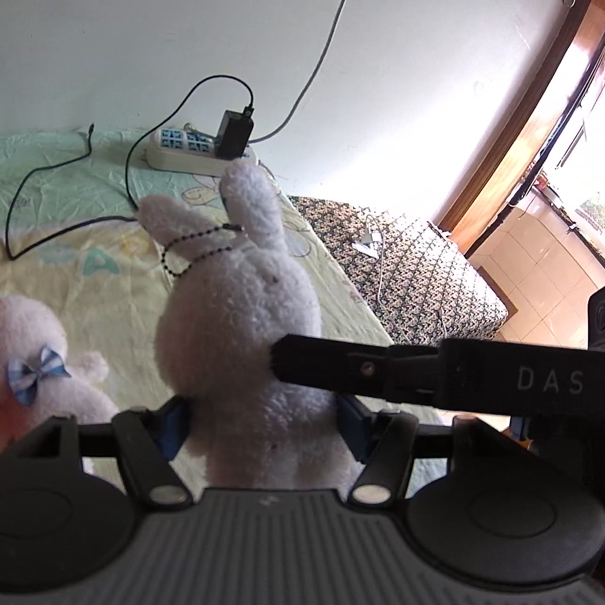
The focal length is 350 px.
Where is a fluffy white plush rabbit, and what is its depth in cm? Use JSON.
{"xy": [261, 431], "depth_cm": 11.6}
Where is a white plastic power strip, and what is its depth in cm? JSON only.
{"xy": [176, 150], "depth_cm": 43.4}
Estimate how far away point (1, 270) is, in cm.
24.2
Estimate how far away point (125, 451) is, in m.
0.074
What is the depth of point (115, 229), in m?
0.332
